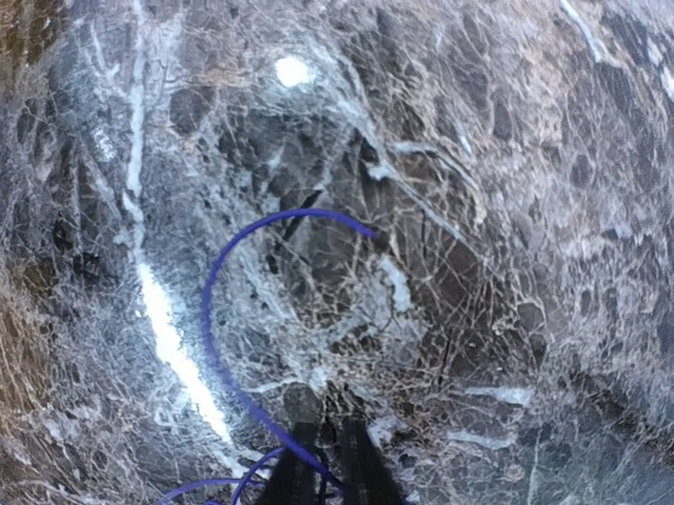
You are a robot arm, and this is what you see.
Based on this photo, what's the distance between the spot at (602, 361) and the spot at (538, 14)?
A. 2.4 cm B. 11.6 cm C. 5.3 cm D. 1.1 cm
B. 11.6 cm
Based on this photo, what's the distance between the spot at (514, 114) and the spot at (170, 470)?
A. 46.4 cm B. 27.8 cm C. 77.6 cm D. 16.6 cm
D. 16.6 cm
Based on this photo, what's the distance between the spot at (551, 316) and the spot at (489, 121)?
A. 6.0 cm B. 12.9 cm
A. 6.0 cm
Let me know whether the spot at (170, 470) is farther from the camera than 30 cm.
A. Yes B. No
B. No
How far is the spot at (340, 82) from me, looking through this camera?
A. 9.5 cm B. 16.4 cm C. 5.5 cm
A. 9.5 cm
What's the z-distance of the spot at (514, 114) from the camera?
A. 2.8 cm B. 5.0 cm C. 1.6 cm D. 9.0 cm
D. 9.0 cm
